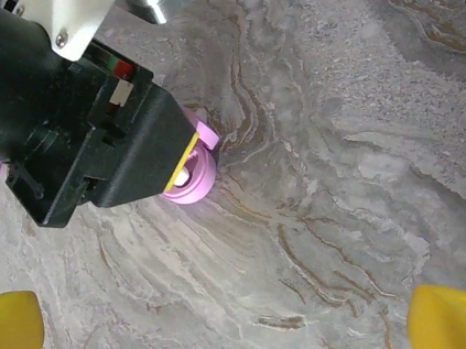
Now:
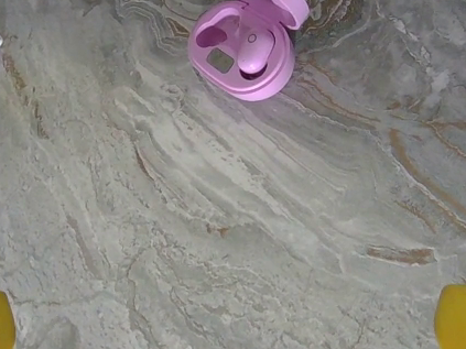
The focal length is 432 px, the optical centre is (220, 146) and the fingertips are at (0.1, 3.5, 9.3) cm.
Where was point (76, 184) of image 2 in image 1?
[52, 273]
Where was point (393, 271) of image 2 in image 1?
[276, 335]
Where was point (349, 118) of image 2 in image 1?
[251, 216]
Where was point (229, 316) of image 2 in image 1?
out of view
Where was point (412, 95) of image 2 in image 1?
[293, 197]
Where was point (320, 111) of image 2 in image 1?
[231, 211]
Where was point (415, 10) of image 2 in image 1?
[298, 135]
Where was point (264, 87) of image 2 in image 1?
[191, 193]
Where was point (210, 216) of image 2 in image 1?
[149, 297]
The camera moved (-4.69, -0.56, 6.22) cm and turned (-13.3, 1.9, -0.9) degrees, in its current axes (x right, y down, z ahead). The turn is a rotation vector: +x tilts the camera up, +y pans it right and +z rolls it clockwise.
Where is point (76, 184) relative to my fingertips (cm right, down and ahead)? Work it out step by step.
Match in image 1: (52, 273)
Lens distortion: small
Without the rotation = (52, 273) rotated by (13.3, -1.9, 0.9) degrees = (41, 168)
Shift in x = 41 − 76 = -35 px
Pixels from centre = 41 − 220 = -179 px
Depth = (focal length × move right − pixels from centre × move ahead) ÷ shift = (432 × (-4.69) − (-179) × 6.22) ÷ (-35) = (-2026.08 − (-1113.38)) ÷ (-35) = -912.7 ÷ (-35) = 26.1 cm
Right of the camera = (x − centre x) × depth ÷ focal length = (76 − 220) × 26.1 ÷ 432 = -8.7 cm
Down from the camera = (y − centre y) × depth ÷ focal length = (184 − 146) × 26.1 ÷ 432 = 2.3 cm
Offset = (right, down, depth) − fingertips = (-8.7, 2.3, 26.1) − (0.1, 3.5, 9.3) = (-8.8, -1.2, 16.8) cm
If I closed now, would that point be between the fingertips? no
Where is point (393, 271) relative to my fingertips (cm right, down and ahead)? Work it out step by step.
Match in image 1: (276, 335)
Lens distortion: small
Without the rotation = (276, 335) rotated by (13.3, -1.9, 0.9) degrees = (256, 225)
Shift in x = 256 − 393 = -137 px
Pixels from centre = 256 − 220 = 36 px
Depth = (focal length × move right − pixels from centre × move ahead) ÷ shift = (432 × (-4.69) − 36 × 6.22) ÷ (-137) = (-2026.08 − 223.92) ÷ (-137) = -2250 ÷ (-137) = 16.4 cm
Right of the camera = (x − centre x) × depth ÷ focal length = (393 − 220) × 16.4 ÷ 432 = 6.6 cm
Down from the camera = (y − centre y) × depth ÷ focal length = (271 − 146) × 16.4 ÷ 432 = 4.7 cm
Offset = (right, down, depth) − fingertips = (6.6, 4.7, 16.4) − (0.1, 3.5, 9.3) = (6.5, 1.2, 7.1) cm
If I closed now, would that point be between the fingertips? no
